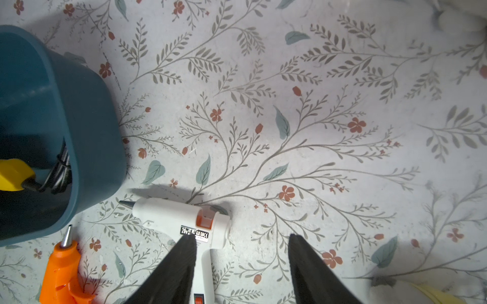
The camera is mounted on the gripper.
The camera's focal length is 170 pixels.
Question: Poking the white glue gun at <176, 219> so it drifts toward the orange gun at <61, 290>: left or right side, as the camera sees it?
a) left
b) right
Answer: b)

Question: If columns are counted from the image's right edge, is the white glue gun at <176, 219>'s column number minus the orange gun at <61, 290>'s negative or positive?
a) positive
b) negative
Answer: b)

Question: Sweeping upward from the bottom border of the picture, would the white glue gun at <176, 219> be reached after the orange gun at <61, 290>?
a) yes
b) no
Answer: a)

